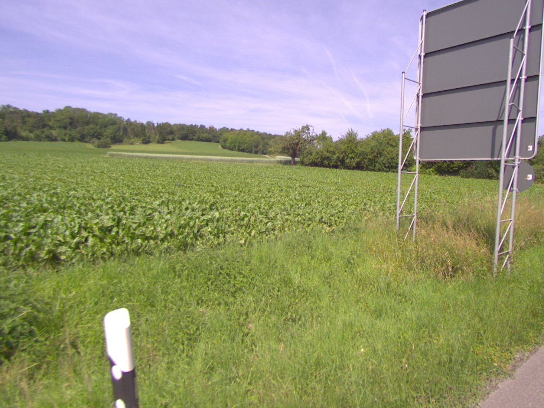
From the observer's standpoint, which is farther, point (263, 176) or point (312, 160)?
point (312, 160)

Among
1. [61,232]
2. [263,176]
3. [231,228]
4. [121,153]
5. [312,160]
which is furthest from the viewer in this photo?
[121,153]

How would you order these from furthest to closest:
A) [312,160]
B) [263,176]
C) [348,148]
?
[312,160], [348,148], [263,176]

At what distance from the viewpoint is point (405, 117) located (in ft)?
26.1

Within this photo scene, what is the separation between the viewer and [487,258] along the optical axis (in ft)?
22.9

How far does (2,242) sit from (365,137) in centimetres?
6119

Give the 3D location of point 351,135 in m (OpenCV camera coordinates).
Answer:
(13.21, -10.93, 60.36)

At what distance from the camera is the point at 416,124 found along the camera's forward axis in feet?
27.8

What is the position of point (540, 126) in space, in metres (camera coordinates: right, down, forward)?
(4.96, -1.38, 6.59)

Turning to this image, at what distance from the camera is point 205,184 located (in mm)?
23010

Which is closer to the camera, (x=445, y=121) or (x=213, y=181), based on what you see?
(x=445, y=121)

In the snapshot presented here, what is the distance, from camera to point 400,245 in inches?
316

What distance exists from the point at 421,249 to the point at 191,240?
4.39m

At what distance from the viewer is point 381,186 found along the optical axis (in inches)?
1166

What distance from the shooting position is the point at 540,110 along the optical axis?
6559 mm

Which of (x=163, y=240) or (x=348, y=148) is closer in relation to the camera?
(x=163, y=240)

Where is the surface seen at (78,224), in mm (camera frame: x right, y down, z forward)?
(-3400, 350, 6629)

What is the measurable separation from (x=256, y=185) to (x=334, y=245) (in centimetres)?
1788

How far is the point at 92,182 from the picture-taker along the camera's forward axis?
20.5 m

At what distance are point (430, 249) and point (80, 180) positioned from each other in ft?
65.5

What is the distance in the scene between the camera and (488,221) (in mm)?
9405

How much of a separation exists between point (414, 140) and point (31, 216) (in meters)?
8.34

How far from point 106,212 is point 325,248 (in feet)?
18.0
